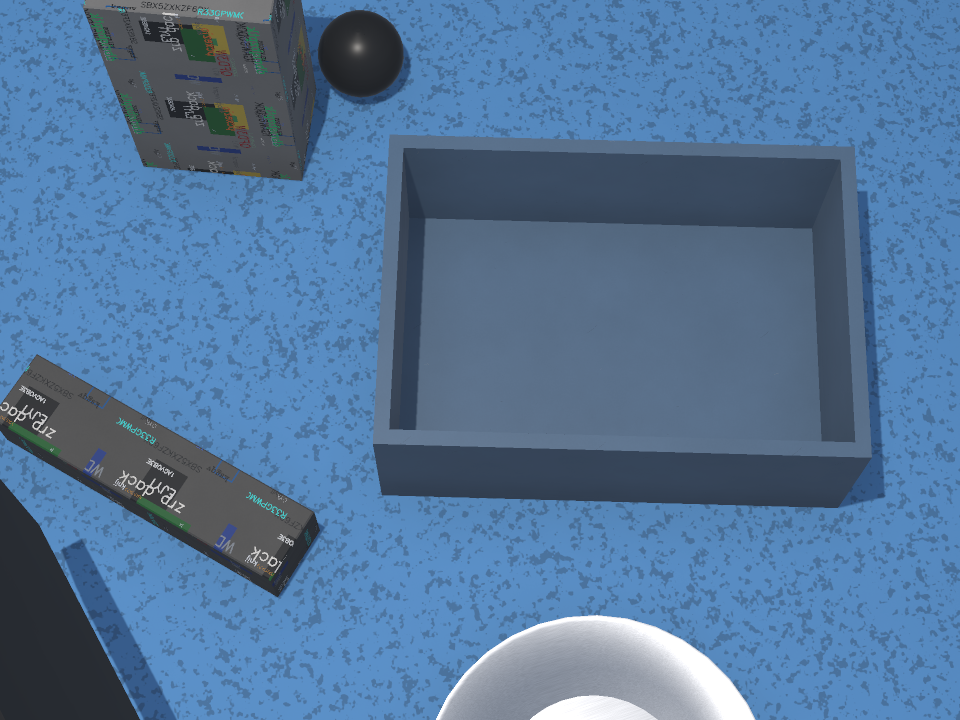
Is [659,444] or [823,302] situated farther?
[823,302]

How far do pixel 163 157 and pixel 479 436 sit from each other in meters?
0.281

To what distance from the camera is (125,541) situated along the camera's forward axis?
0.955 meters

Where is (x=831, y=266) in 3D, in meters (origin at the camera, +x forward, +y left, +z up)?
(0.958, -0.193, 0.051)

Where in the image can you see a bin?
[621,322]

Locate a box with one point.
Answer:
[158,475]

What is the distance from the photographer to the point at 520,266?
3.320 feet

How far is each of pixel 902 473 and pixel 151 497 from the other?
41.2 centimetres

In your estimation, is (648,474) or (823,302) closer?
(648,474)

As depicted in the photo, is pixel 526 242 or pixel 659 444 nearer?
pixel 659 444

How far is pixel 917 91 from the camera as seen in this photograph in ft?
3.471

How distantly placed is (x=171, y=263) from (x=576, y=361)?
9.55 inches

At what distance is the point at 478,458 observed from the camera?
2.949 ft

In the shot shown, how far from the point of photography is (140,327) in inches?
39.41

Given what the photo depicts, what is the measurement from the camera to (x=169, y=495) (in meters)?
0.925

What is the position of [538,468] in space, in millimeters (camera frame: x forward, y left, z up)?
(911, -31, -57)

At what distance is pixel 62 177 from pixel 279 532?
27.2 cm

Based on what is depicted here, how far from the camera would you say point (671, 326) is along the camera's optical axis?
39.30 inches

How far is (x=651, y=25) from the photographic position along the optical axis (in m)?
1.075
